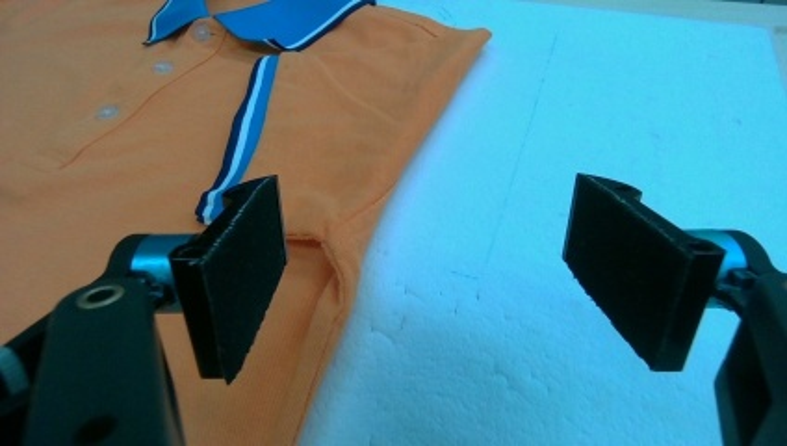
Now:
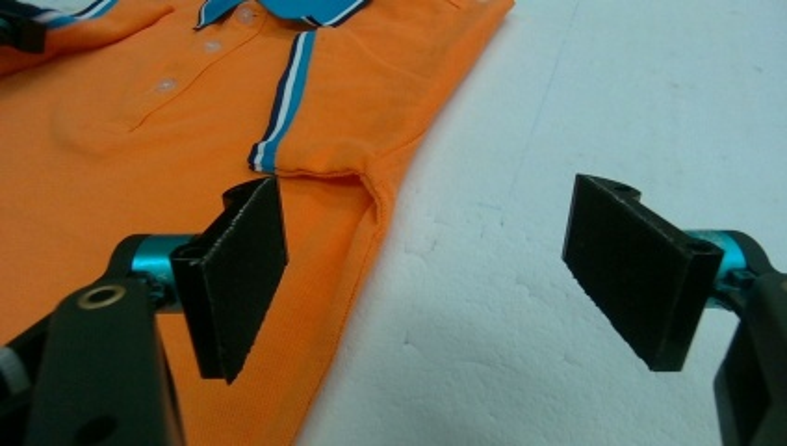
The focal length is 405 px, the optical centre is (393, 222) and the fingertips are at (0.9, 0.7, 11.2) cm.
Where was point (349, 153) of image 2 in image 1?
[310, 211]
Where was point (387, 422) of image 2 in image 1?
out of view
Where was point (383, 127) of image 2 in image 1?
[348, 178]
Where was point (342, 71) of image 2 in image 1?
[306, 106]
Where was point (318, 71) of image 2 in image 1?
[279, 104]
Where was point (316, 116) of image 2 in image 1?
[275, 159]
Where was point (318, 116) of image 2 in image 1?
[277, 160]
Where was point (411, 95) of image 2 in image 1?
[380, 141]
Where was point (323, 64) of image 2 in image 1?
[286, 95]
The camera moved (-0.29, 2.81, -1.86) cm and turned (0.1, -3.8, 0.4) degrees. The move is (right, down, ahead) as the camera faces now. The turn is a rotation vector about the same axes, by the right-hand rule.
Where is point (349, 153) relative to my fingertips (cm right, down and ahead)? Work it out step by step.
In image 1: (310, 211)
Lens distortion: small
With the camera's turn undone = (310, 211) rotated by (-0.1, 3.8, -0.4) degrees = (338, 212)
Shift in y = 212 − 153 = 59 px
Pixels from centre = 212 − 222 = -10 px
Depth = (focal length × move down − pixels from centre × move ahead) ÷ shift = (405 × 2.81 − (-10) × (-1.86)) ÷ 59 = (1138.05 − 18.6) ÷ 59 = 1119.45 ÷ 59 = 19.0 cm
Right of the camera = (x − centre x) × depth ÷ focal length = (349 − 393) × 19.0 ÷ 405 = -2.1 cm
Down from the camera = (y − centre y) × depth ÷ focal length = (153 − 222) × 19.0 ÷ 405 = -3.2 cm
From the fingertips = (right, down, depth) − fingertips = (-2.1, -3.2, 19.0) − (0.9, 0.7, 11.2) = (-3.0, -3.9, 7.8) cm
Is that point where the fingertips would close? no
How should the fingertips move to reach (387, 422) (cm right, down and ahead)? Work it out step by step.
In image 1: out of view, so can't triangulate
Depth by eye ≈ 12.7 cm
Right of the camera = (x − centre x) × depth ÷ focal length = (387 − 393) × 12.7 ÷ 405 = -0.2 cm
Down from the camera = (y − centre y) × depth ÷ focal length = (422 − 222) × 12.7 ÷ 405 = 6.3 cm
From the fingertips = (right, down, depth) − fingertips = (-0.2, 6.3, 12.7) − (0.9, 0.7, 11.2) = (-1.1, 5.6, 1.5) cm
Is that point where the fingertips would close? no
